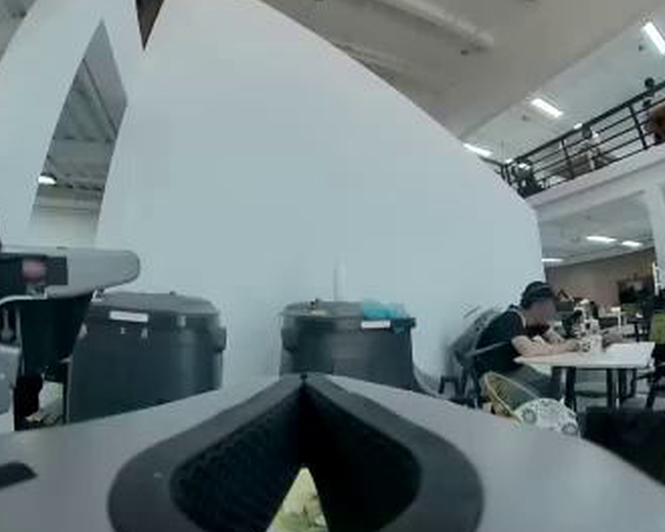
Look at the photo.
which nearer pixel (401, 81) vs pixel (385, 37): pixel (385, 37)
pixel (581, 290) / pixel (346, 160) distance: 23.9 feet
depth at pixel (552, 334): 6.3 feet
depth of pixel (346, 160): 7.1 feet
